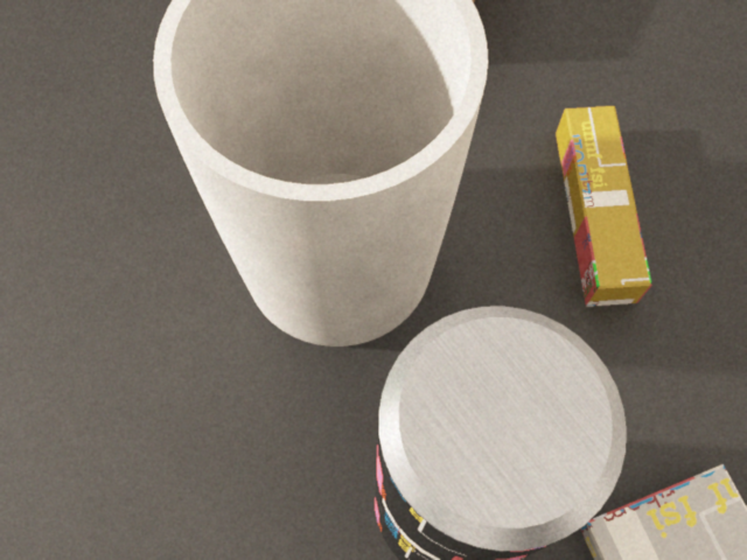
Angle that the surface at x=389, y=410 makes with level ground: 45°
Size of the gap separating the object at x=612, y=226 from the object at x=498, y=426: 65mm
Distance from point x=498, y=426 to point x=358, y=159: 176mm
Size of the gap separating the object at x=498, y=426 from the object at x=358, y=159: 35mm
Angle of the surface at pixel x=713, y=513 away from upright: 90°
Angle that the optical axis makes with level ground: 68°
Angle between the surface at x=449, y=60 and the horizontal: 88°
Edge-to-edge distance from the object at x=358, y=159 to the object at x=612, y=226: 56mm
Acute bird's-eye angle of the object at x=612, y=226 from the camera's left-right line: 86°
